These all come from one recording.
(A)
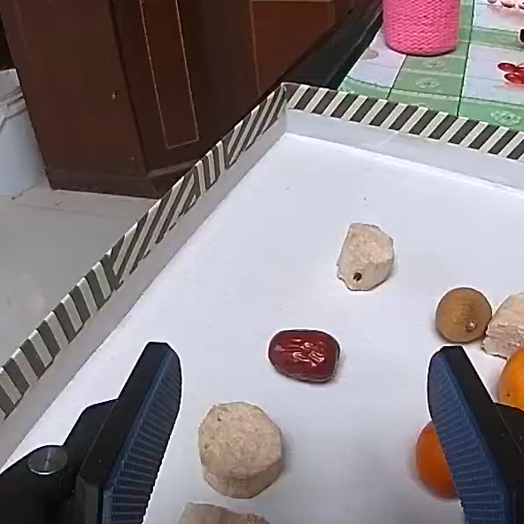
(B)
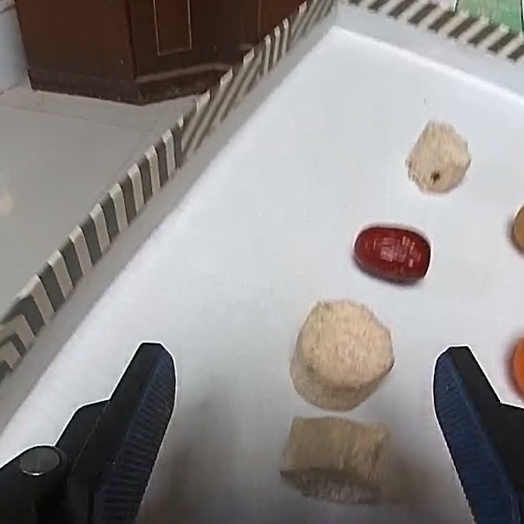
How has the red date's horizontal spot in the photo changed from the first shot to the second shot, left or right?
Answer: Right.
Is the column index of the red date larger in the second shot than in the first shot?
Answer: Yes.
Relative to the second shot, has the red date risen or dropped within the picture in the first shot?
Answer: Dropped.
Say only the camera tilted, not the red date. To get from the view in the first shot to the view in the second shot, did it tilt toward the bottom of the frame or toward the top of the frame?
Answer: Toward the bottom of the frame.
